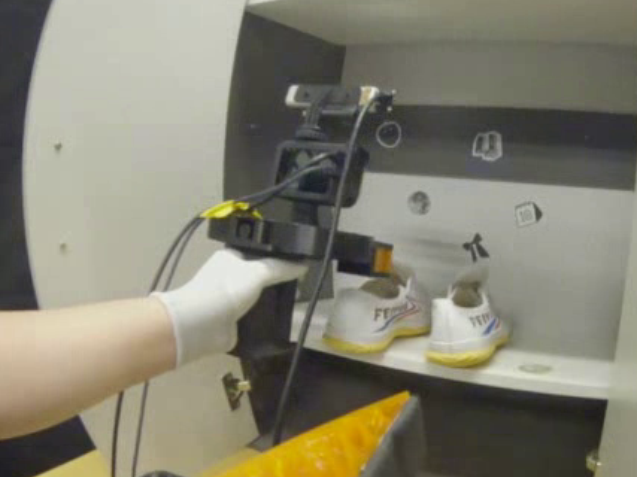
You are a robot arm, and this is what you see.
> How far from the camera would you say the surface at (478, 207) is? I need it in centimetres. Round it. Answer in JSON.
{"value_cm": 68}
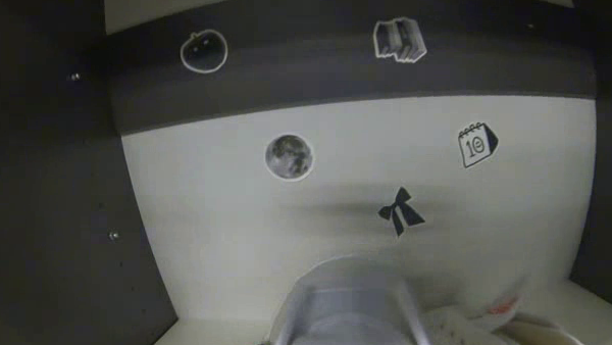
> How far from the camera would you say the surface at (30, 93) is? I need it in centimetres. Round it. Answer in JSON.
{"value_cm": 16}
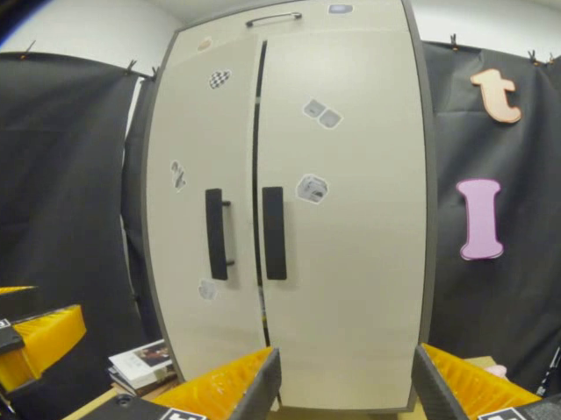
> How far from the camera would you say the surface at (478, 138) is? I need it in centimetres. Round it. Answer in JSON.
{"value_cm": 79}
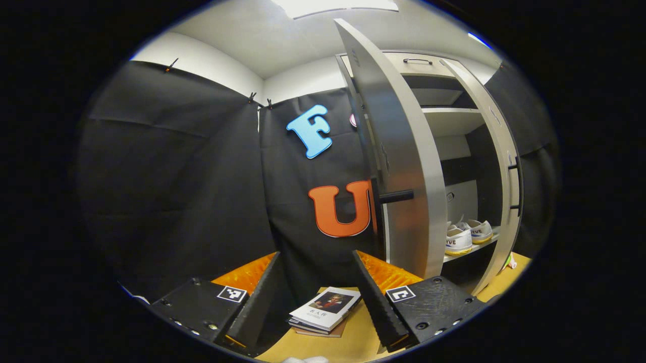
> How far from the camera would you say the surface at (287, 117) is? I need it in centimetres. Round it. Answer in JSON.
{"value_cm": 86}
